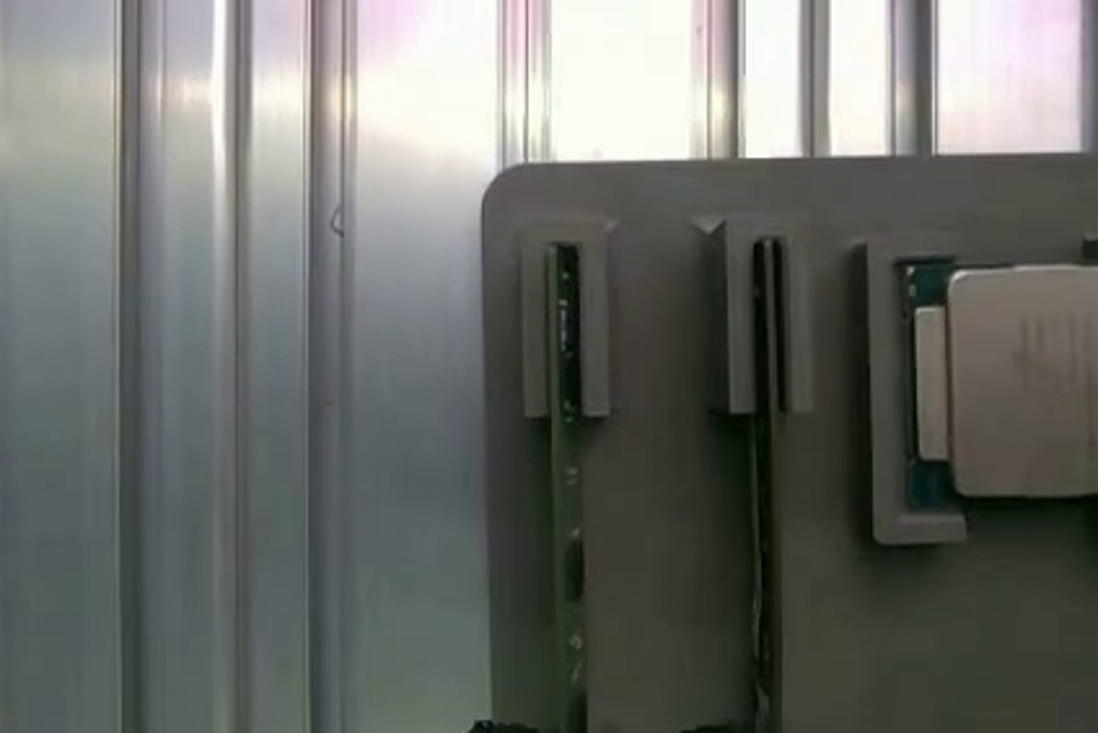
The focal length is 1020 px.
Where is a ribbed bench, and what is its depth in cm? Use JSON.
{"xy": [47, 394], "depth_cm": 20.9}
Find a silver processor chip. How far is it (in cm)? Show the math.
Position in the image: (1052, 379)
Endpoints: (1047, 264), (1052, 495)
Size in pixels = √((1052 - 1047)² + (495 - 264)²) = 231 px
Physical size ≈ 4.3 cm
Depth = focal length × physical size / size in pixels = 1020 × 4.3 / 231 = 19.0 cm
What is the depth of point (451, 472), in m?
0.208
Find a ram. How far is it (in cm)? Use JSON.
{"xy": [568, 524], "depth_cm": 18.7}
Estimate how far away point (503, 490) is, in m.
0.205
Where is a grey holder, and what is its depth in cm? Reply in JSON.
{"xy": [977, 729], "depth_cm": 20.1}
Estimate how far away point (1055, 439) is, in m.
0.188
